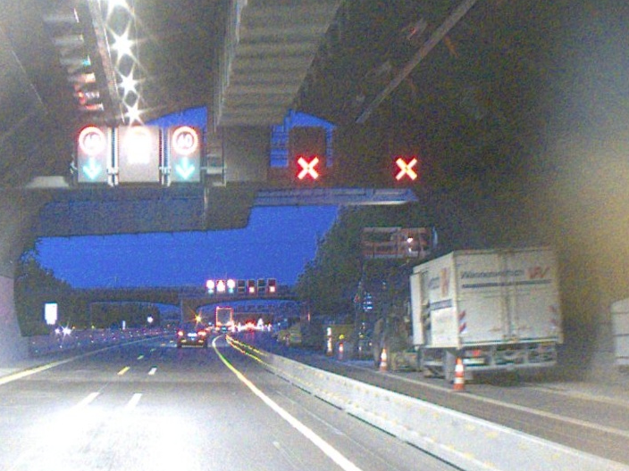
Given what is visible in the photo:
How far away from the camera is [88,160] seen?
39.4 metres

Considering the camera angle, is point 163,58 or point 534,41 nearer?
point 534,41

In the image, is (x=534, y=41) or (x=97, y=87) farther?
(x=97, y=87)

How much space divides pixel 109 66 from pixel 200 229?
83.8 feet

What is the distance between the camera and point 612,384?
112ft

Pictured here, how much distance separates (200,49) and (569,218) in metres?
10.1

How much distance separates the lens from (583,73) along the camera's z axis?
28.4 metres

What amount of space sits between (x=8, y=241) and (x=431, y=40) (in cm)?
2072

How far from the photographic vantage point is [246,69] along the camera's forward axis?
28906mm

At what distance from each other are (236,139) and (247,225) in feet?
58.4

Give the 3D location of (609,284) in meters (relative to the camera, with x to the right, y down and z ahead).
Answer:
(7.12, 1.14, 35.57)

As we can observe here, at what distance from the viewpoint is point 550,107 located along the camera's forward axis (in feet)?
104

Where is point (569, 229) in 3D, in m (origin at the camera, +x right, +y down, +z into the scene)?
(6.45, -0.13, 37.34)

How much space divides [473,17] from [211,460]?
15.6 meters

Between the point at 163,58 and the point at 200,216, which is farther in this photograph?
the point at 200,216

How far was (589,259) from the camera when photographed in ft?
121

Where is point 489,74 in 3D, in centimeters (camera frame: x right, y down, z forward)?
(386, -340, 3279)

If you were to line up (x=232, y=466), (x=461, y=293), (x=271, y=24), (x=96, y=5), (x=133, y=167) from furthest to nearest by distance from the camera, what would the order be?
(x=133, y=167) > (x=461, y=293) > (x=96, y=5) > (x=271, y=24) > (x=232, y=466)

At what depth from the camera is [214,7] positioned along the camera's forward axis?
103 ft

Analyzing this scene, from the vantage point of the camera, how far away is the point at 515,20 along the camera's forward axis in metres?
28.2

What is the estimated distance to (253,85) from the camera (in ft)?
100

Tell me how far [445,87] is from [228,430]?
1694 centimetres

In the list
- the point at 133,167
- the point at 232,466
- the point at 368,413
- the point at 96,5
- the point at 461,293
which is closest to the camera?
the point at 232,466
